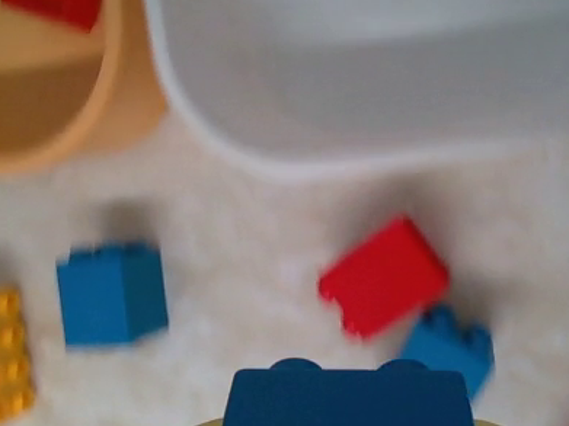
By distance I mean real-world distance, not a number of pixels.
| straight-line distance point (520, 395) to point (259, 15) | 7.5 inches |
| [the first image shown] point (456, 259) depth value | 8.9 inches |
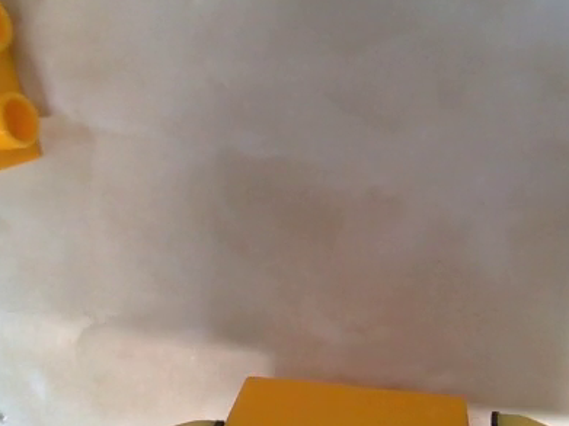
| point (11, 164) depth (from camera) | 4.1 inches |
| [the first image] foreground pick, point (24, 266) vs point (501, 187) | point (501, 187) |
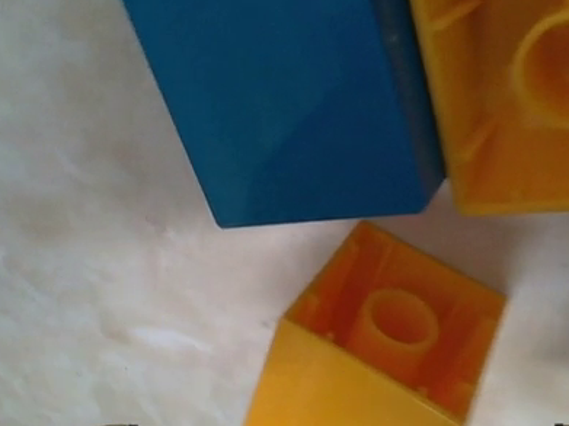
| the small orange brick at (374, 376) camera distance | 3.2 inches |
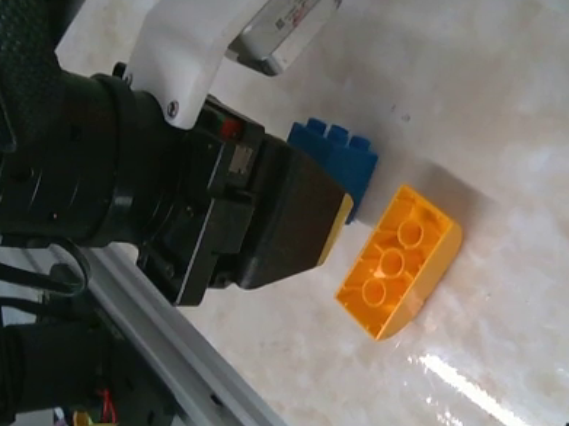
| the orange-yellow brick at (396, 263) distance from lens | 9.9 inches |
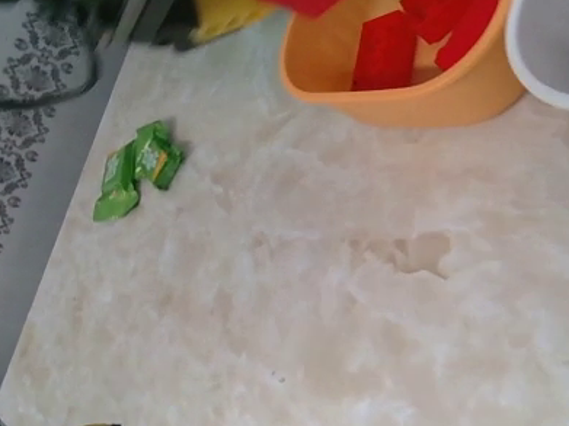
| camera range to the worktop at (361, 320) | 13.6 inches |
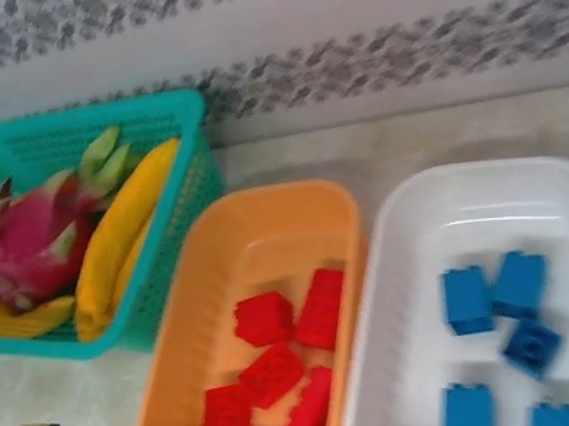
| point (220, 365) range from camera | 19.7 inches |
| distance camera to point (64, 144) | 26.7 inches |
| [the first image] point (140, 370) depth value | 10.9 inches |
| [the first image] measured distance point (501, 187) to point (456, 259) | 1.3 inches |
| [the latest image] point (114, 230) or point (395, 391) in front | point (395, 391) |
